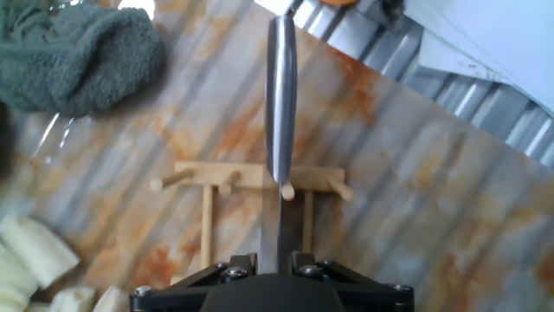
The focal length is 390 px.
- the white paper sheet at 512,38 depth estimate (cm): 35.7
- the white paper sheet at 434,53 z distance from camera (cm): 35.7
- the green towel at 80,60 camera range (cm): 30.4
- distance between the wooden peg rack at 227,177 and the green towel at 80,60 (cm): 15.1
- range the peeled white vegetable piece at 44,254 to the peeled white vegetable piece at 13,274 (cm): 3.6
